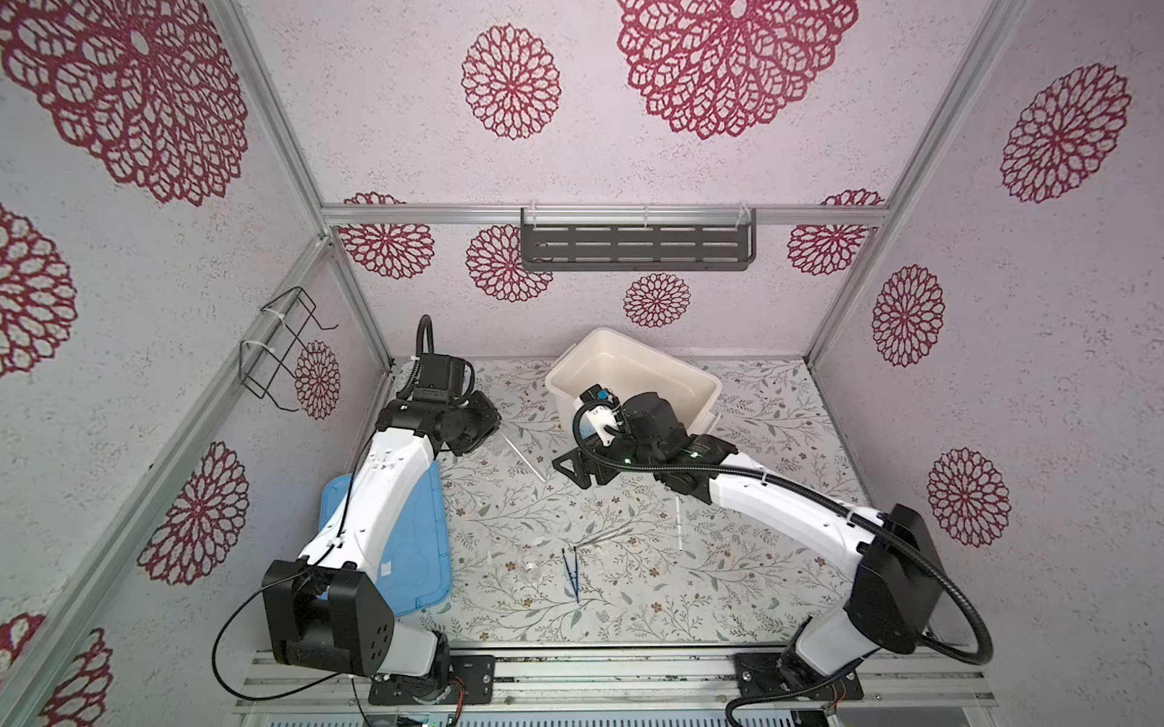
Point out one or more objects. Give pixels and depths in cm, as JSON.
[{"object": "blue tweezers", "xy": [573, 574], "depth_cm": 86.7}, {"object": "clear petri dish", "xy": [530, 567], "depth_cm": 87.8}]
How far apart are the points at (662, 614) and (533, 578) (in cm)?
24.9
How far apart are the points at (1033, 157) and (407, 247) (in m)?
1.13
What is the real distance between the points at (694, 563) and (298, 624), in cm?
68.0
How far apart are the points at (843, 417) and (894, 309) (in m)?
0.31
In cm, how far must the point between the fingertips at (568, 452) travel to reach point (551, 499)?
22.9
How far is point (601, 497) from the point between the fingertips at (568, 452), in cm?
23.2
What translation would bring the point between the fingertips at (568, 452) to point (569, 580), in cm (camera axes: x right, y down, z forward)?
-0.1, 25.2, 7.3
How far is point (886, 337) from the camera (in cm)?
100.8
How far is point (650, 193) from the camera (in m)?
0.93
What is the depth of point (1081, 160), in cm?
61.1
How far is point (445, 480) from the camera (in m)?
1.00
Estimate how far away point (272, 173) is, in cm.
83.1
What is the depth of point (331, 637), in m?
0.43
